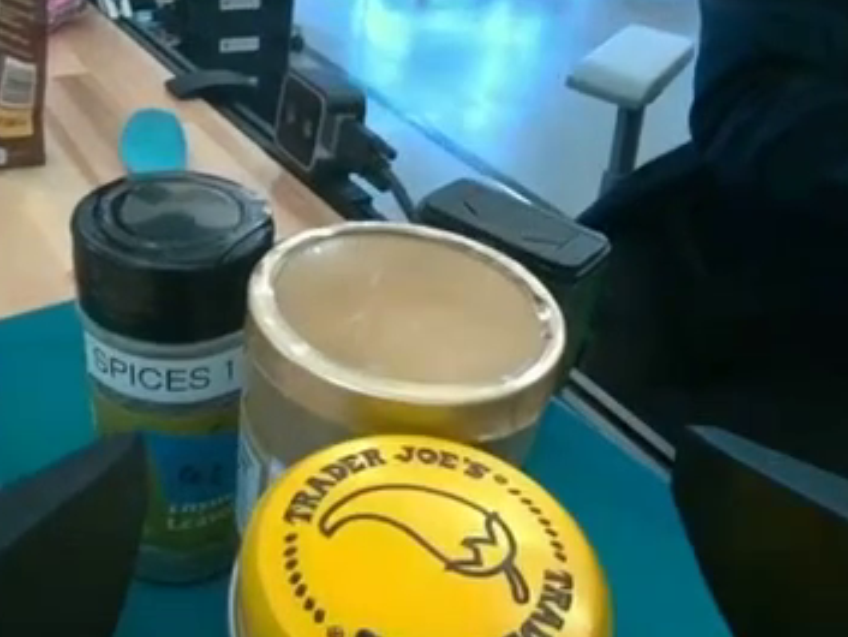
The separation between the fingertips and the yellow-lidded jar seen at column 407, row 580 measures 2.0 centimetres.
